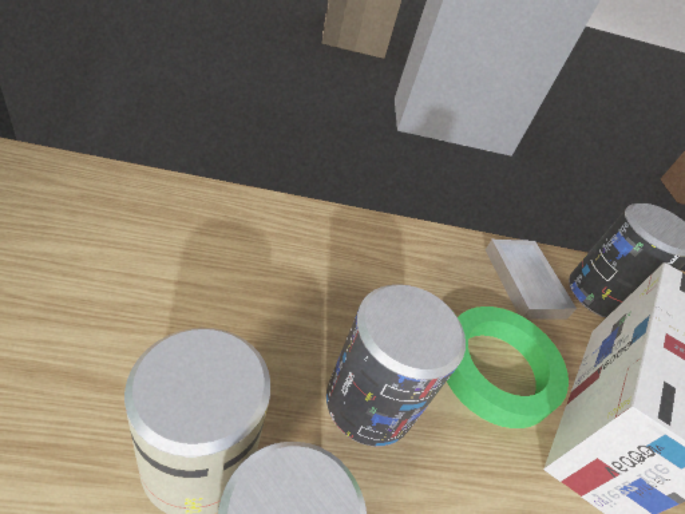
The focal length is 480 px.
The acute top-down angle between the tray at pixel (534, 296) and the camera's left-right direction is 80 deg.
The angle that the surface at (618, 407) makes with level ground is 90 deg.
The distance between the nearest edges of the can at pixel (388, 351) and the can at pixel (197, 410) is 6 cm.
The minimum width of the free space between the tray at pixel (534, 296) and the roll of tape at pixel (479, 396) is 2 cm.
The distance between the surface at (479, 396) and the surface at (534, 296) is 17 cm.
